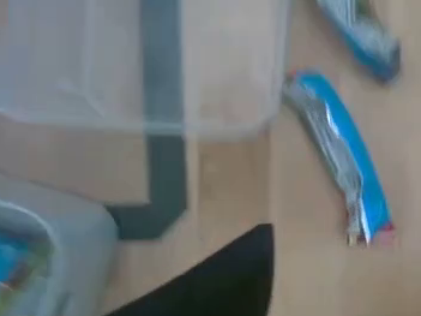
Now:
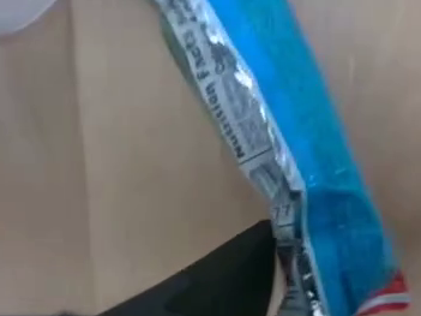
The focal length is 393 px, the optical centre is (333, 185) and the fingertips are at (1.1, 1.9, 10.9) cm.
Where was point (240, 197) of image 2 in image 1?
[329, 199]
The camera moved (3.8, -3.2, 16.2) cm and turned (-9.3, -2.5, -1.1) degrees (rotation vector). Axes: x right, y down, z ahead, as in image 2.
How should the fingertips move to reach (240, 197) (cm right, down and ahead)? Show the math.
Match in image 1: (329, 199)
Lens distortion: small
Without the rotation = (329, 199) rotated by (9.3, 2.5, 1.1) degrees = (347, 135)
Parallax in x = 347 - 240 = 107 px
Pixels from centre = 347 - 333 = 14 px
Depth = (focal length × move right - pixels from centre × move ahead) / parallax = (393 × 3.8 - 14 × 16.2) / 107 = (1493.4 - 226.8) / 107 = 1266.6 / 107 = 11.8 cm
Right of the camera = (x - centre x) × depth / focal length = (240 - 333) × 11.8 / 393 = -2.8 cm
Down from the camera = (y - centre y) × depth / focal length = (197 - 185) × 11.8 / 393 = 0.4 cm
Offset = (right, down, depth) - fingertips = (-2.8, 0.4, 11.8) - (1.1, 1.9, 10.9) = (-3.9, -1.5, 0.9) cm
Between the fingers? maybe
